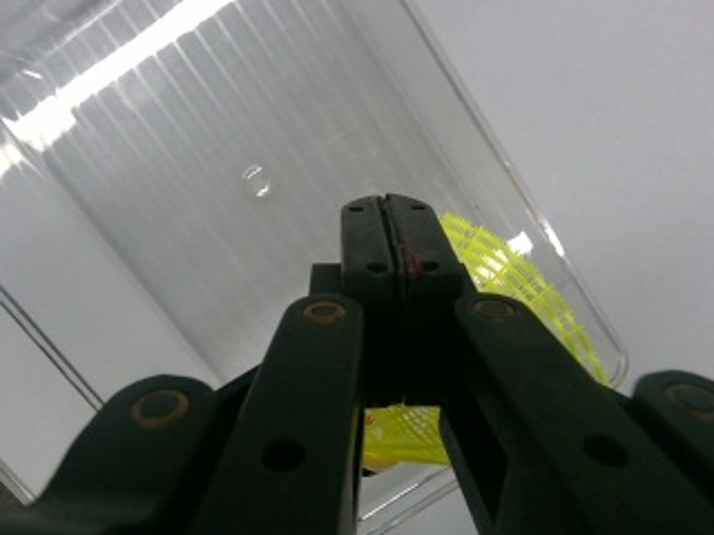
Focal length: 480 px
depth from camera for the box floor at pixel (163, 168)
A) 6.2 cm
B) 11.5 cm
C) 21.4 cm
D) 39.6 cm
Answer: C
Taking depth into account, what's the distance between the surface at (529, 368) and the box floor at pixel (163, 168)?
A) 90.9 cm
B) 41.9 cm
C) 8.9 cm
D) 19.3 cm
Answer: D
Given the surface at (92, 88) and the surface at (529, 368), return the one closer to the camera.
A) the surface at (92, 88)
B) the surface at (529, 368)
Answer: B
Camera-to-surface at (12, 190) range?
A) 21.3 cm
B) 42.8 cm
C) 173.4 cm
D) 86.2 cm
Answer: A
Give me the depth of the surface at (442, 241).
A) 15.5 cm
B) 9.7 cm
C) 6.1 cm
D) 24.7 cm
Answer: B
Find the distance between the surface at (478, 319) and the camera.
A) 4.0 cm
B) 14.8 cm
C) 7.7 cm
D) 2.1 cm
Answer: C
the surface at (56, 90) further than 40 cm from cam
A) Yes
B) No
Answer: B
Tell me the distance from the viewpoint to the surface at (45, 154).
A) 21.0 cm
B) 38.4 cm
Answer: A
